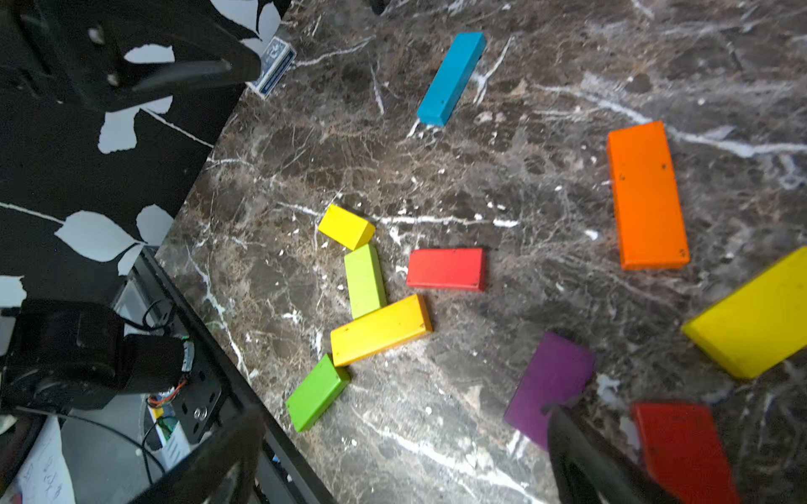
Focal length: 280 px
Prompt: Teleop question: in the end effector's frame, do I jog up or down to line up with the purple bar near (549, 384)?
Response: Down.

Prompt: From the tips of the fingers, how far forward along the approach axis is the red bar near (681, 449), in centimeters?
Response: Approximately 2.3cm.

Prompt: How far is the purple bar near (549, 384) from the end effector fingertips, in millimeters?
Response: Approximately 118mm.

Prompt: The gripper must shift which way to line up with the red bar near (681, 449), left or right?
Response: Right.

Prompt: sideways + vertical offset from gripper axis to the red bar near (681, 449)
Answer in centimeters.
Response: 13.6cm right, 5.0cm down.

